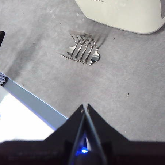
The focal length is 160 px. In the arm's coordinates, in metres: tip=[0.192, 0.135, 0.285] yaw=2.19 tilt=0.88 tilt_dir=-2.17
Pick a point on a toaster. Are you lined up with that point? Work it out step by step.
Toaster: at (130, 4)
Where the gripper would land if lowered straight down: (133, 141)
Gap right in the image ≈ 0.036 m
Gap up in the image ≈ 0.244 m
Image right, in the arm's axes = (cos(yaw), sin(yaw)) = (cos(2.19), sin(2.19)) = (-0.580, 0.814)
Image up, in the arm's axes = (-sin(yaw), cos(yaw)) = (-0.814, -0.580)
Move = gap right * image right + gap up * image up = 0.036 * (-0.580, 0.814) + 0.244 * (-0.814, -0.580) = (-0.219, -0.112) m
New position = tip + move = (0.192, 0.135) + (-0.219, -0.112) = (-0.027, 0.023) m
Length of the move = sqrt((-0.219)^2 + (-0.112)^2) = 0.246 m
Lined up (within 0.02 m)? 0.246 >= 0.02, so no
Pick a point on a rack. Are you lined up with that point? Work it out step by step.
Rack: at (83, 49)
Where the gripper would land if lowered straight down: (133, 141)
Gap right in the image ≈ -0.118 m
Gap up in the image ≈ 0.261 m
Image right, in the arm's axes = (cos(yaw), sin(yaw)) = (cos(2.19), sin(2.19)) = (-0.580, 0.814)
Image up, in the arm's axes = (-sin(yaw), cos(yaw)) = (-0.814, -0.580)
Move = gap right * image right + gap up * image up = -0.118 * (-0.580, 0.814) + 0.261 * (-0.814, -0.580) = (-0.144, -0.247) m
New position = tip + move = (0.192, 0.135) + (-0.144, -0.247) = (0.048, -0.112) m
Length of the move = sqrt((-0.144)^2 + (-0.247)^2) = 0.286 m
Lined up (within 0.02 m)? 0.286 >= 0.02, so no
